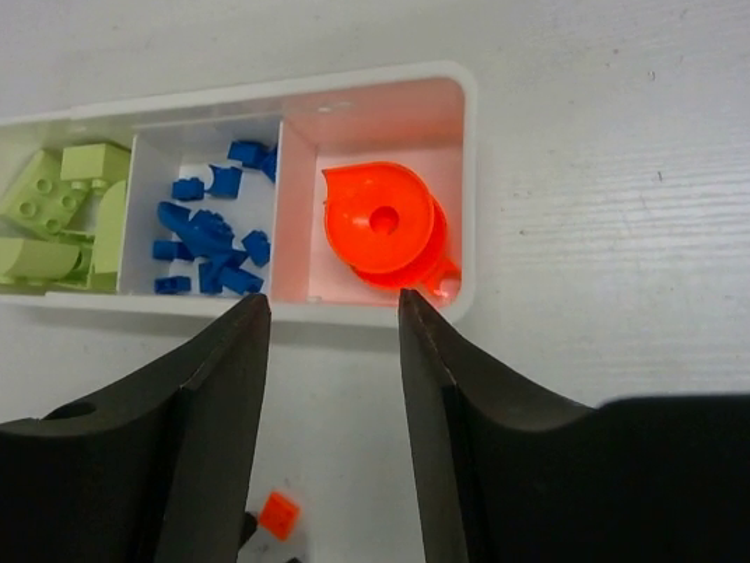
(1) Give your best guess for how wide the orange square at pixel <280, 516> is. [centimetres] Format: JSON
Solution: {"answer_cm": 1.7}
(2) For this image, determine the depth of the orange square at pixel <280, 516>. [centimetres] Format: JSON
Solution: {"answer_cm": 26.3}
